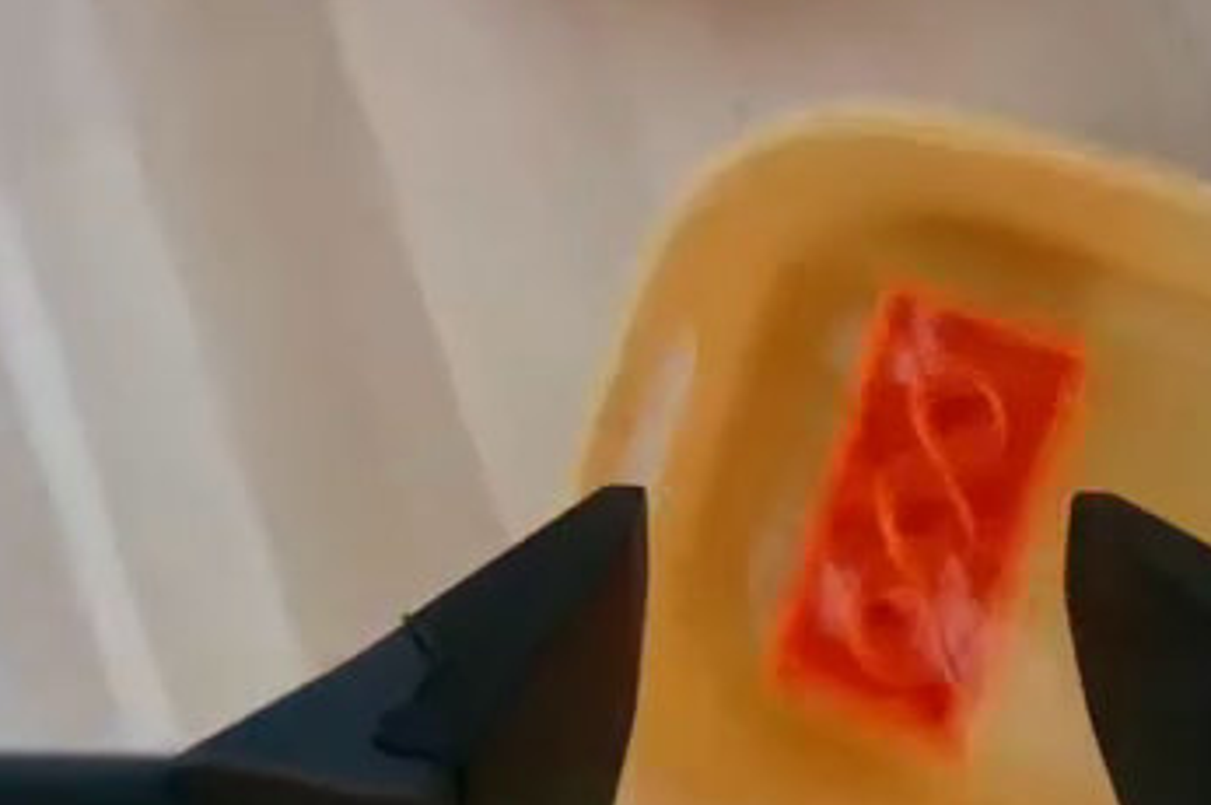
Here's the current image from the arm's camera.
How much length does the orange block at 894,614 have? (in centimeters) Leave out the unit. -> 7.0
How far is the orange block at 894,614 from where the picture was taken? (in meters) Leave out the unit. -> 0.195
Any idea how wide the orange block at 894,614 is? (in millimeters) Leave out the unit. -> 34
